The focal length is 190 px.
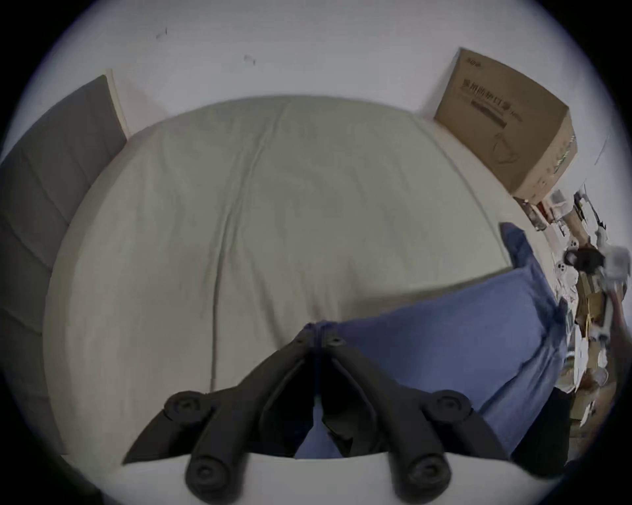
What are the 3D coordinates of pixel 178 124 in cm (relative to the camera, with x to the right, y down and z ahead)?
(-46.5, -43.5, 41.6)

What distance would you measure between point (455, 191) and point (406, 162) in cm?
13.1

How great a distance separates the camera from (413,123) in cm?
54.1

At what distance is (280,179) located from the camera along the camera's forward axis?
27.3 centimetres

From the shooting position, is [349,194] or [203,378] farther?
[349,194]

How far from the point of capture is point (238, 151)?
0.310 metres

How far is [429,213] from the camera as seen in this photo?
0.273 meters

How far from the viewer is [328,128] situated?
39.1 centimetres

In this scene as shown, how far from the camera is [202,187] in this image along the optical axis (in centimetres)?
25.4

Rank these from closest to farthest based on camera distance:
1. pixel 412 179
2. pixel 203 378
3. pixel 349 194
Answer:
pixel 203 378
pixel 349 194
pixel 412 179

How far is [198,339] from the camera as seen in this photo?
0.499ft

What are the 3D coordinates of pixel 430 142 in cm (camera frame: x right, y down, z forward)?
(36.3, -35.3, 45.7)

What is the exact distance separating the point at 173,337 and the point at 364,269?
0.743 feet

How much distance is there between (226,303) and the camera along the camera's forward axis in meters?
0.174

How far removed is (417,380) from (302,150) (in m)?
0.394

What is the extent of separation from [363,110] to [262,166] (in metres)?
0.493

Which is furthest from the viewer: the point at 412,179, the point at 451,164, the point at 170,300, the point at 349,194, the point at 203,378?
the point at 451,164

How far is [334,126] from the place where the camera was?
403mm

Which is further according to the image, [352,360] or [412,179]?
[412,179]

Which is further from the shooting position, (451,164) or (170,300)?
(451,164)

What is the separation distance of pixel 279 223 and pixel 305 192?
0.068 m

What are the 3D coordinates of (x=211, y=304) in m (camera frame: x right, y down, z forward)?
(-0.109, 0.054, 0.171)

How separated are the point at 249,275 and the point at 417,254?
211 millimetres
